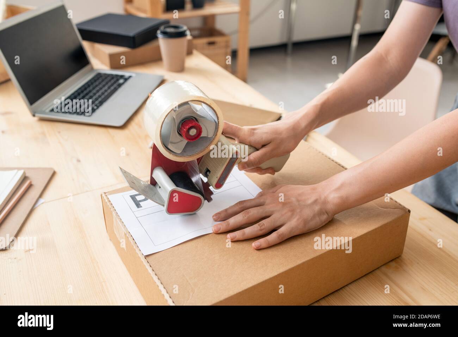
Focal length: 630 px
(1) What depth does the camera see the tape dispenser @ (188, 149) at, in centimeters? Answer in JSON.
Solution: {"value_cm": 88}
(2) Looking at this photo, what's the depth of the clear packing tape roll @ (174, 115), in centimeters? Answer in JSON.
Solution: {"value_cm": 85}
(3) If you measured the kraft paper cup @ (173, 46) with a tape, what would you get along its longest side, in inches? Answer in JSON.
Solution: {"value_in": 4}
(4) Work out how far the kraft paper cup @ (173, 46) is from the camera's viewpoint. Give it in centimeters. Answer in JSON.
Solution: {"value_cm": 148}
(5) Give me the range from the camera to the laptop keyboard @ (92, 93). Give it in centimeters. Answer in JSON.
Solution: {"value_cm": 135}
